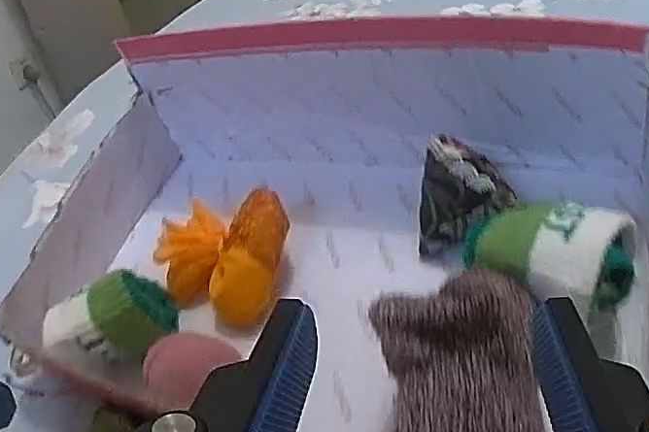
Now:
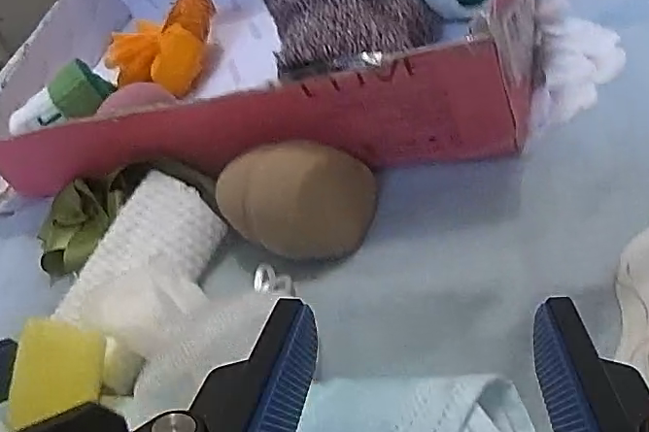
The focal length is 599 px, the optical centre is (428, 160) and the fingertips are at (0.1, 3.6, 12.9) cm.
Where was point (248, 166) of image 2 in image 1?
out of view
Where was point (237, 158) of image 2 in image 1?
out of view
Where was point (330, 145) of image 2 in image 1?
out of view
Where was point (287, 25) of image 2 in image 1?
[402, 379]
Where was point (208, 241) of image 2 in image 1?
out of view
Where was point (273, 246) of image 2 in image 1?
out of view
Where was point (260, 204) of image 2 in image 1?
out of view
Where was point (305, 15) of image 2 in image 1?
[428, 375]
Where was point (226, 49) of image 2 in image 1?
[297, 267]
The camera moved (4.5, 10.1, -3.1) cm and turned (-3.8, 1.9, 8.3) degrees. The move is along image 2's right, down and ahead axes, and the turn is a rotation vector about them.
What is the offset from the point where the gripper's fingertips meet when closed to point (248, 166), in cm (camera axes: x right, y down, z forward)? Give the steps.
Match in image 1: out of view, so can't triangulate
Depth by eye: about 19.6 cm
Right of the camera: about -6.1 cm
Down from the camera: about 0.2 cm
From the fingertips = (right, down, depth) - fingertips = (-6.1, 0.2, 19.6) - (0.1, 3.6, 12.9) = (-6.2, -3.4, 6.7) cm
If I closed now, would that point be between the fingertips? no
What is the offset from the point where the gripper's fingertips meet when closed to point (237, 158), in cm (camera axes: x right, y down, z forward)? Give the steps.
Match in image 1: out of view, so can't triangulate
Depth by eye: about 20.2 cm
Right of the camera: about -6.7 cm
Down from the camera: about -0.1 cm
From the fingertips = (right, down, depth) - fingertips = (-6.7, -0.1, 20.2) - (0.1, 3.6, 12.9) = (-6.8, -3.7, 7.3) cm
If I closed now, would that point be between the fingertips? no
